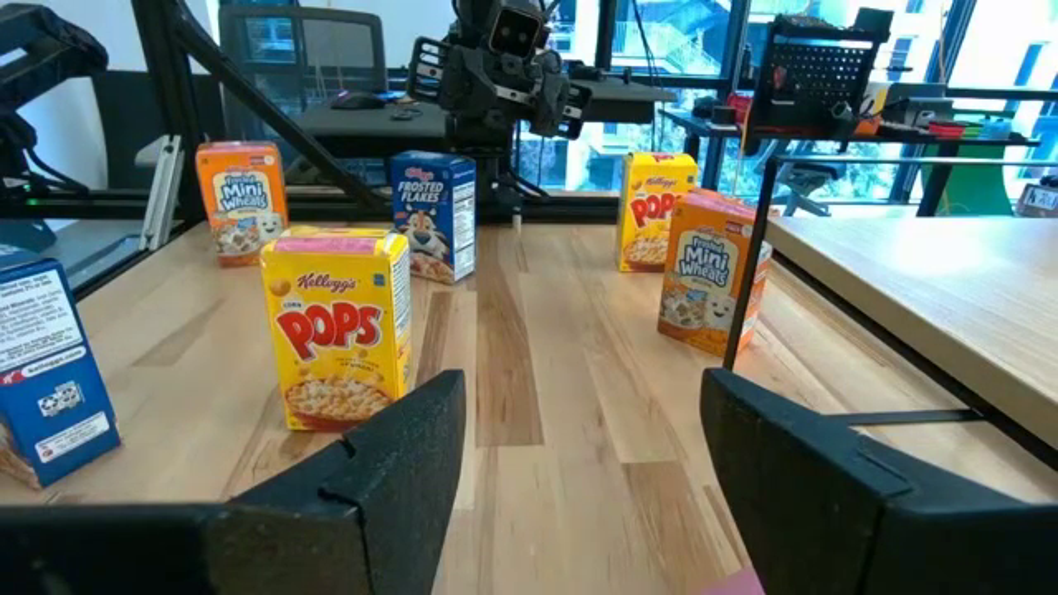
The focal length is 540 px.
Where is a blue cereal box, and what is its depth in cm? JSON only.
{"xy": [432, 179], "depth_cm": 51.5}
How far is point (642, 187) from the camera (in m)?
0.56
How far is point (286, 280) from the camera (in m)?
0.30
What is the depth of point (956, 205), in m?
3.33
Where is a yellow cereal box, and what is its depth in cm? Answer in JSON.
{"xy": [658, 172], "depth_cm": 55.4}
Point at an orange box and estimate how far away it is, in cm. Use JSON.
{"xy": [240, 166], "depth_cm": 53.3}
